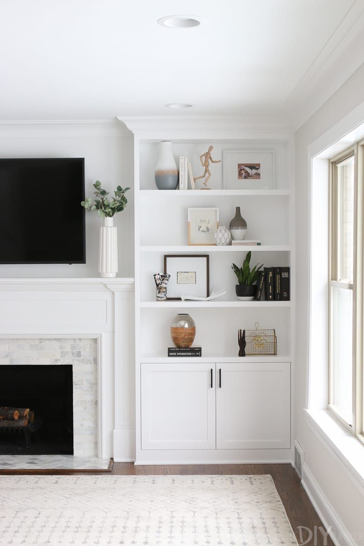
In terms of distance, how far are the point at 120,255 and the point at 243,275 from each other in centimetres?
96

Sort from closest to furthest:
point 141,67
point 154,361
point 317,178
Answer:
1. point 141,67
2. point 317,178
3. point 154,361

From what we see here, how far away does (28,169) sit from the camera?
151 inches

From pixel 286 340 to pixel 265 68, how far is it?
82.7 inches

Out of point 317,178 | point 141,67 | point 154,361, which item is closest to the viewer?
point 141,67

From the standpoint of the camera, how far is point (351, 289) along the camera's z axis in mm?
2771

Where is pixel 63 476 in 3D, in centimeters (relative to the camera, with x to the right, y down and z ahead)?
(-82, 140, 352)

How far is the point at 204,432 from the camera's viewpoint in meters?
3.77

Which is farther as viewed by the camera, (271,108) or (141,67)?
(271,108)

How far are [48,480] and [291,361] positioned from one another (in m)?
1.90

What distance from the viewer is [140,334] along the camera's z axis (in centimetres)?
390

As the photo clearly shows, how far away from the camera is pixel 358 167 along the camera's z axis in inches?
103

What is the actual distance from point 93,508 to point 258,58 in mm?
2676

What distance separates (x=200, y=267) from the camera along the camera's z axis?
3977 millimetres

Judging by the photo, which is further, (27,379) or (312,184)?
(27,379)

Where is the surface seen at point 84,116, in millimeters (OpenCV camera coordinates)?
(-691, -1109, 3613)

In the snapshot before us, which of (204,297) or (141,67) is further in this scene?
(204,297)

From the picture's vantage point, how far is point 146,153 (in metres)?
3.98

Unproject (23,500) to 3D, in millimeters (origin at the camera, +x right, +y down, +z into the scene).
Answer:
(-986, 1413, 3174)

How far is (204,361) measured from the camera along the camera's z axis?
12.3ft

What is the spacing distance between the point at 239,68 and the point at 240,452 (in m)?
2.65

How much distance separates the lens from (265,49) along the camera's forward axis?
239cm

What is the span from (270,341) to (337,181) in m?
1.38
